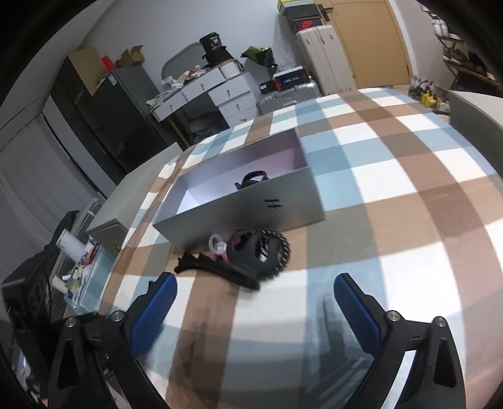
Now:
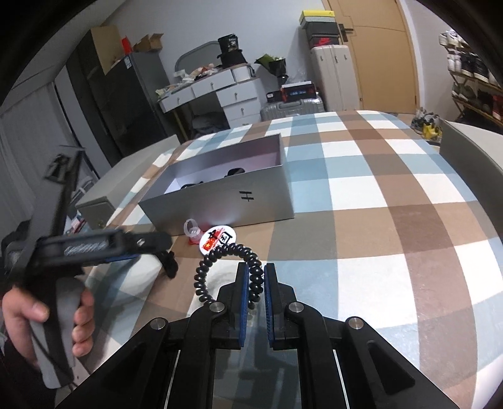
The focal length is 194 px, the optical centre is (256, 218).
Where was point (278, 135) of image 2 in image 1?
[293, 130]
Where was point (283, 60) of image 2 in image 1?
[269, 50]
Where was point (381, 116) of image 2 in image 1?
[384, 93]
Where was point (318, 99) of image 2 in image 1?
[312, 83]
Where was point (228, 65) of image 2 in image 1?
[215, 64]
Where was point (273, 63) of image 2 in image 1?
[260, 54]
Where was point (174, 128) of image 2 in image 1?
[172, 136]
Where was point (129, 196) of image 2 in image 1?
[139, 214]
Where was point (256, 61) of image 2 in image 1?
[242, 55]
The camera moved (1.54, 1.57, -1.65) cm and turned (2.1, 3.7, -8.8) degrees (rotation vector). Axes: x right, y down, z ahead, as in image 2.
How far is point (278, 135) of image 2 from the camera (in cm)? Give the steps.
Same point in image 1: (293, 130)
Lens distortion: too large to triangulate
Depth ≈ 23.2 cm
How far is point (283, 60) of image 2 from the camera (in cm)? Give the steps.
Same point in image 1: (269, 50)
Lens distortion: too large to triangulate
Depth ≈ 129.6 cm
